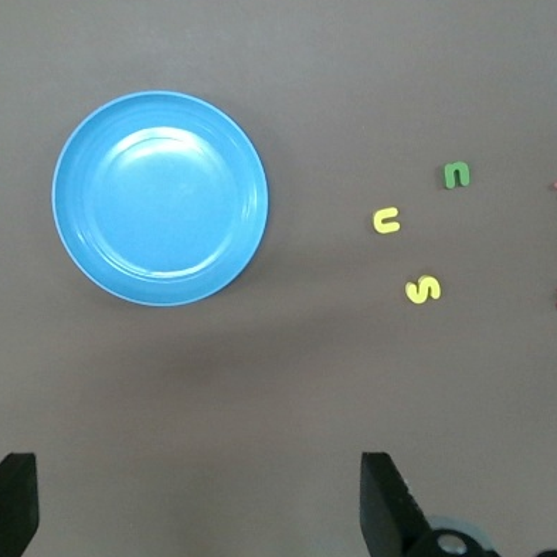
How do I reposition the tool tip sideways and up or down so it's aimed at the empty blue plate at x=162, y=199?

left: 5.9 cm, then up: 8.6 cm

